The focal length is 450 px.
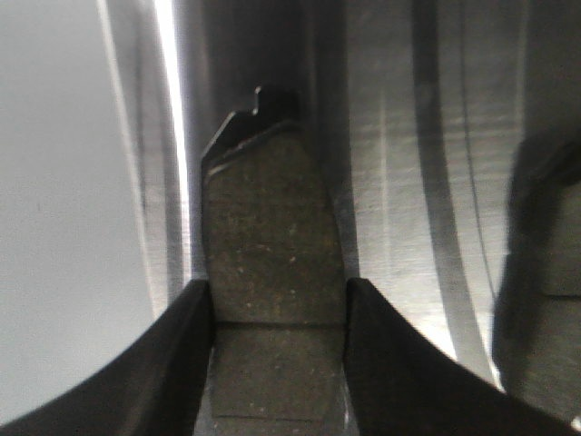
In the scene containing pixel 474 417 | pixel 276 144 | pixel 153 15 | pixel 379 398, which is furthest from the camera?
pixel 153 15

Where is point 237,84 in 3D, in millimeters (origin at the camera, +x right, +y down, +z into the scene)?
(-15, -39, 154)

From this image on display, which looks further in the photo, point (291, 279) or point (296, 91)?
point (296, 91)

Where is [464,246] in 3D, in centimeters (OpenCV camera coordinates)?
(7.0, 1.8, 17.2)

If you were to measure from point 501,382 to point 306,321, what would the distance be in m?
0.12

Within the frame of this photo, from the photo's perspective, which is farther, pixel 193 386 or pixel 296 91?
pixel 296 91

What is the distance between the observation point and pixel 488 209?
167 mm

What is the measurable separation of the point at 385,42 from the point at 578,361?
0.14 metres

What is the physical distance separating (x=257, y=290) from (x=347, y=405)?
9.8 centimetres

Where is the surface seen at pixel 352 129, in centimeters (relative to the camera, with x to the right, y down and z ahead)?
(2.5, -2.5, 15.8)

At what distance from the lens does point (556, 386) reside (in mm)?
171

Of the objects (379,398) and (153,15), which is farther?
(153,15)

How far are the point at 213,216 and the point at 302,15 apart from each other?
0.263 feet

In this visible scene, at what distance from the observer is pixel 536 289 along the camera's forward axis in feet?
0.54

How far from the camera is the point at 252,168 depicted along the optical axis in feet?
0.33

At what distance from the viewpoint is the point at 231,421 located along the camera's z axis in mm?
114

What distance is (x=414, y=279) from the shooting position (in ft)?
0.58

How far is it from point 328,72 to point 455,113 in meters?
0.05

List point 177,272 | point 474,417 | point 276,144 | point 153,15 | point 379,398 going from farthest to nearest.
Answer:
point 177,272 → point 153,15 → point 276,144 → point 379,398 → point 474,417

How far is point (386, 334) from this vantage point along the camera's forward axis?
83mm

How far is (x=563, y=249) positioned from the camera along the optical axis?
160 millimetres

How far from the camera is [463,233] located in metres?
0.17

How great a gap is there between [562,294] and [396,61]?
4.06 inches
